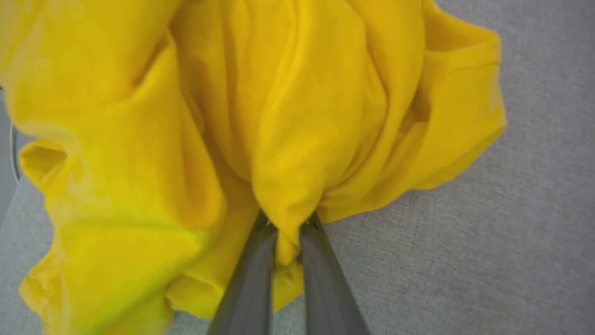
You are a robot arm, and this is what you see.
From the look of it, point (x=481, y=175) is 12 cm from the camera.
The camera is separated from point (x=511, y=118) by 13 cm.
Measured point to point, point (x=531, y=235) and point (x=481, y=175) are 4 cm apart.
Point (x=489, y=318) is at a depth of 10 cm.
Point (x=47, y=222) is at a depth of 15 cm.
